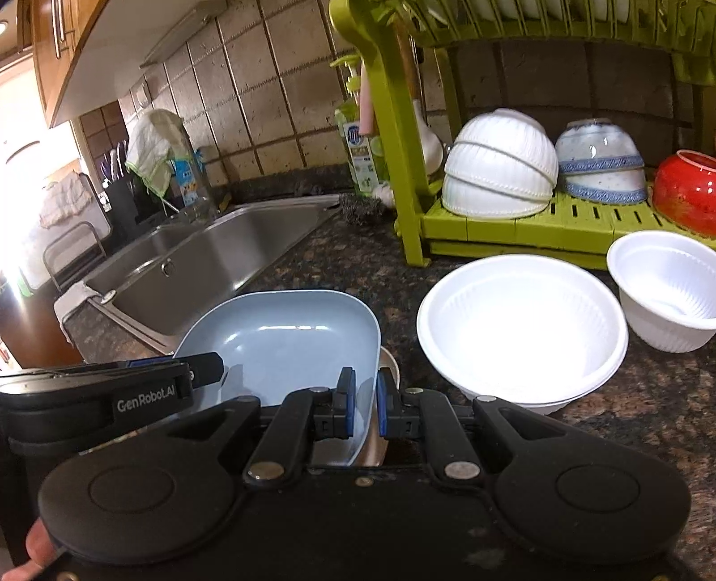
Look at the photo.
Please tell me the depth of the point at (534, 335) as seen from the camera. 21.5 centimetres.
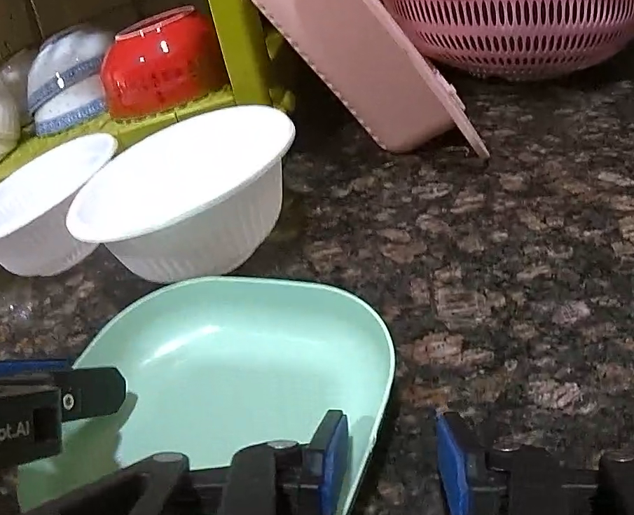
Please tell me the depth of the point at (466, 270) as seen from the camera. 23.6 centimetres.
